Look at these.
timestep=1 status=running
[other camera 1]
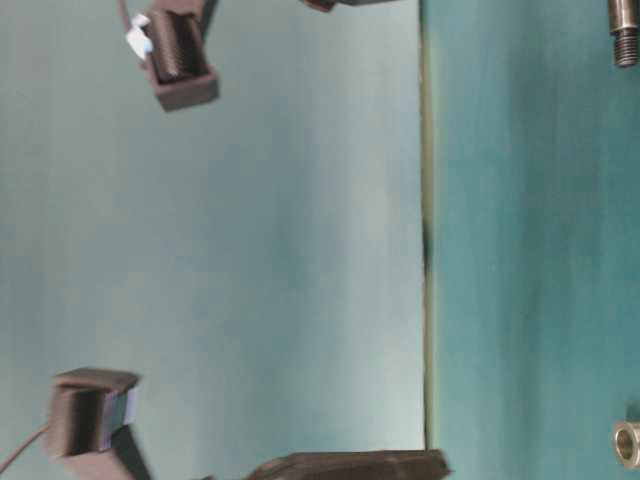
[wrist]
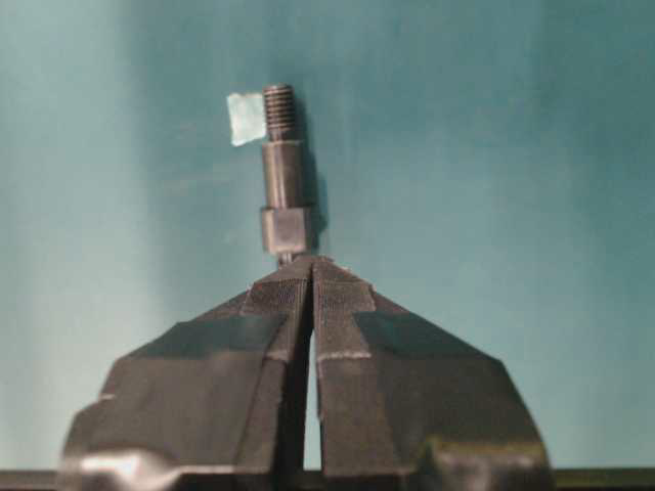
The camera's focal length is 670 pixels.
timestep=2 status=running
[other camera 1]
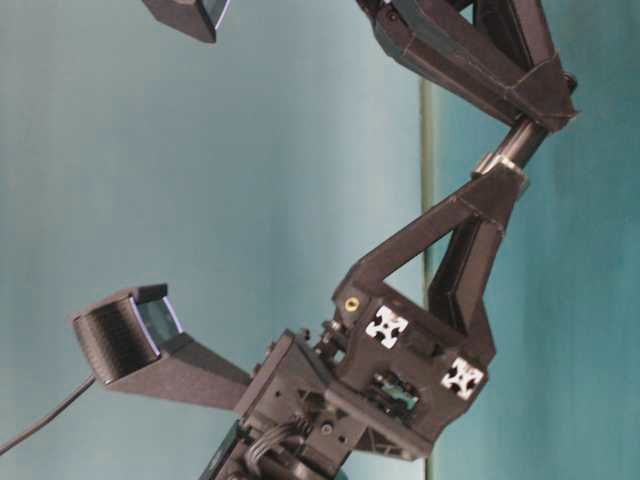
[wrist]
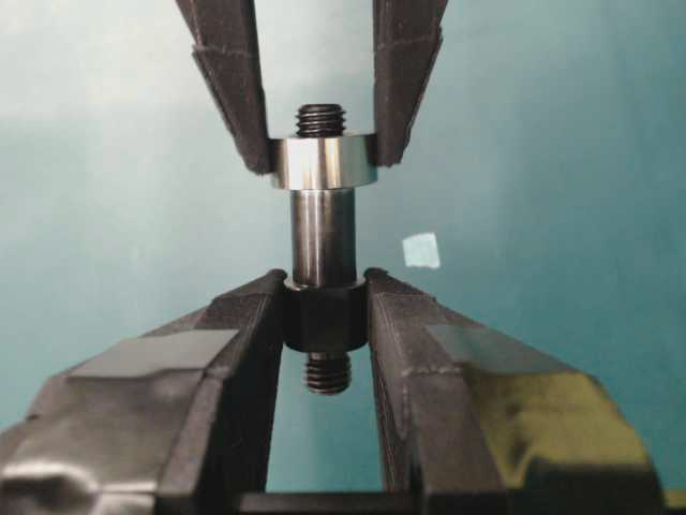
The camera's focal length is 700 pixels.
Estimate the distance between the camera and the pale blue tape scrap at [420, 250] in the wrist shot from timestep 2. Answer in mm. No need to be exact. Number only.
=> 236
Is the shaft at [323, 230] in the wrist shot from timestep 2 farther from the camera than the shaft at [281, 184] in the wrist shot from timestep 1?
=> Nope
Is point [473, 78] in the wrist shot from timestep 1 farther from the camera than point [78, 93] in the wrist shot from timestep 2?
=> Nope
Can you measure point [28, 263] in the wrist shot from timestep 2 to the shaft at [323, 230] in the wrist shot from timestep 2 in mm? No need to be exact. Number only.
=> 148
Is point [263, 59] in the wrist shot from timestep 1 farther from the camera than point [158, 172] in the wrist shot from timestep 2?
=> Nope
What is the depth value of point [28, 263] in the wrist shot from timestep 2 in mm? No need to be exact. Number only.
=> 251
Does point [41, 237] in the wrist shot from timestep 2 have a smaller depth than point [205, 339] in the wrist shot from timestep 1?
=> Nope
